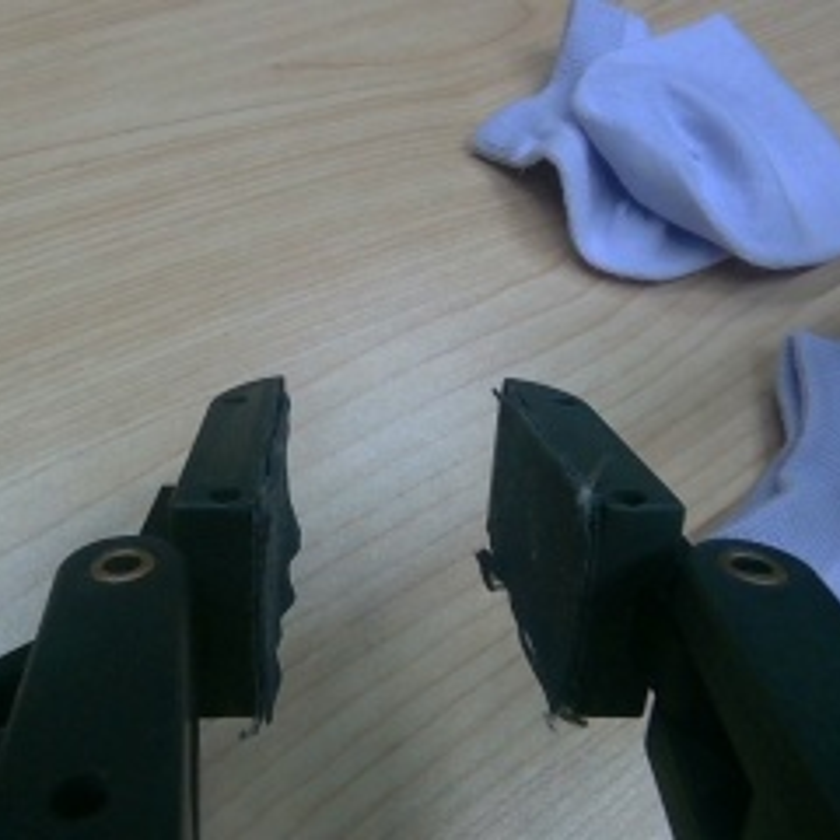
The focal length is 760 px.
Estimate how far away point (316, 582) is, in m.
0.139
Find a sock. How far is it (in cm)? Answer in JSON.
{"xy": [733, 162], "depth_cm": 19.4}
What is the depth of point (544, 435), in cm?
8.7
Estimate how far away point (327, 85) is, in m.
0.218
